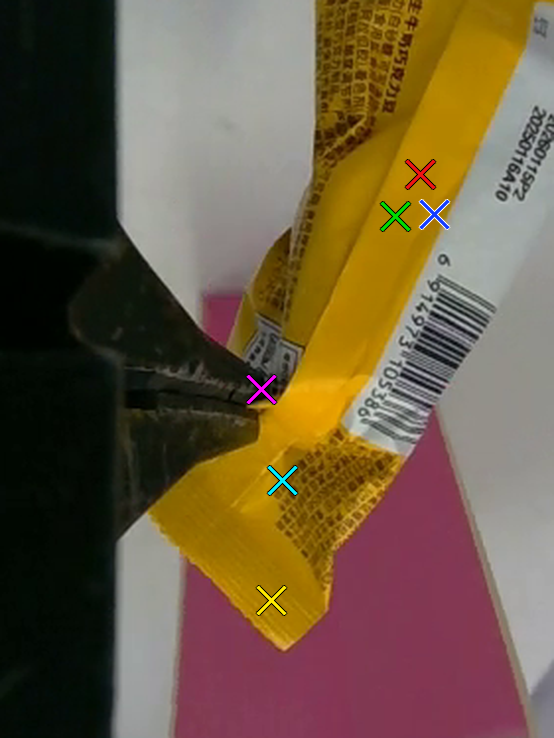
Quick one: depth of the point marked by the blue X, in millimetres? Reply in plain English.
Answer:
128 mm from the camera.
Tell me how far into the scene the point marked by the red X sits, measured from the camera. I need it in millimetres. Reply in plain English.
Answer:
It's 127 mm away.
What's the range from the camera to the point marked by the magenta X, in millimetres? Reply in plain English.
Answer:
141 mm.
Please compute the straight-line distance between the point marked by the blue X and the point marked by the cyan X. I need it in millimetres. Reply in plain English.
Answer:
I get 56 mm.
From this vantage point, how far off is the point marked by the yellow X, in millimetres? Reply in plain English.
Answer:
The depth is 146 mm.
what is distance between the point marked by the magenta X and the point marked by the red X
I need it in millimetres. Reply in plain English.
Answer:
My estimate is 46 mm.
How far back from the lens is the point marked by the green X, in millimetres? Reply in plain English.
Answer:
Estimated at 129 mm.
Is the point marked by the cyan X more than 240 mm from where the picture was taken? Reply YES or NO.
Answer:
NO
